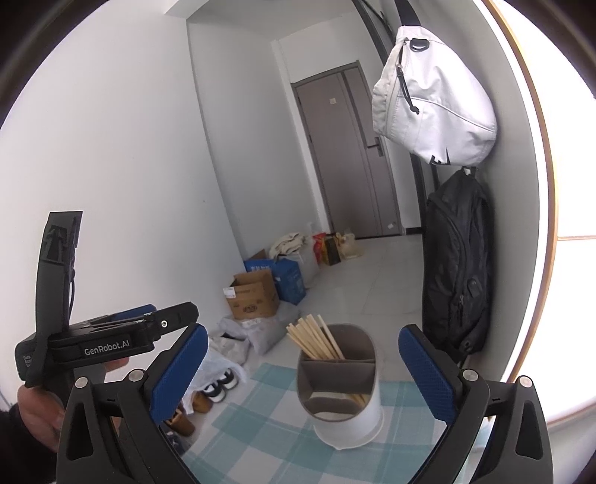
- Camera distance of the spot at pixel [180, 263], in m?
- 1.079 m
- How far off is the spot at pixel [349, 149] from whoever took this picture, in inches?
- 89.4 in
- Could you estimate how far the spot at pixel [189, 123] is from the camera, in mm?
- 1098 mm
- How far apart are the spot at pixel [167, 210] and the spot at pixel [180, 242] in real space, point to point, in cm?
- 18.9 cm
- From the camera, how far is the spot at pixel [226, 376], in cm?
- 91.6 cm
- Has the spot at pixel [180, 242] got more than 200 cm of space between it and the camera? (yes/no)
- no
